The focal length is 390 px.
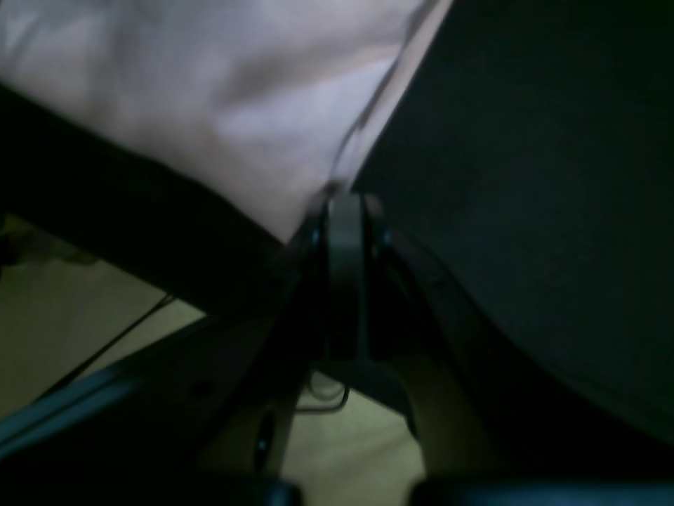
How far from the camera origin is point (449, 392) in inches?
2.44

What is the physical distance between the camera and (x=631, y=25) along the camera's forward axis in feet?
0.481

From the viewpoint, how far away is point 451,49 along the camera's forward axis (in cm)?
16.0

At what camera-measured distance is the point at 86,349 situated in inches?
41.98

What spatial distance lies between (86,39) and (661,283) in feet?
0.902

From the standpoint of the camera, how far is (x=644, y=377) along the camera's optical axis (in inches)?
6.37

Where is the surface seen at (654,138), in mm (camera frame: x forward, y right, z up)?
(150, 130, 46)

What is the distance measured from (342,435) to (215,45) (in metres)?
0.942

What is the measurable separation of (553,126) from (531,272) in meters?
0.062

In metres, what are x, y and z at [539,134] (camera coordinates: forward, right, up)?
(0.158, 0.085, 0.050)

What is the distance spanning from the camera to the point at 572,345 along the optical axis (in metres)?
0.166

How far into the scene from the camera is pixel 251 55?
0.539 ft

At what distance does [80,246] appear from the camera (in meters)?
0.206

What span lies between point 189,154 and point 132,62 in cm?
4.9

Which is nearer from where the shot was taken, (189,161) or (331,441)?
(189,161)

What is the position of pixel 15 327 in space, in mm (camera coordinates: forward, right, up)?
(1101, -892, -208)

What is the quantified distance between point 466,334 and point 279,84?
0.465 feet

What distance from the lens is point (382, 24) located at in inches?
6.19

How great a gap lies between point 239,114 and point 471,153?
101 millimetres

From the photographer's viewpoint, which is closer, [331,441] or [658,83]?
[658,83]
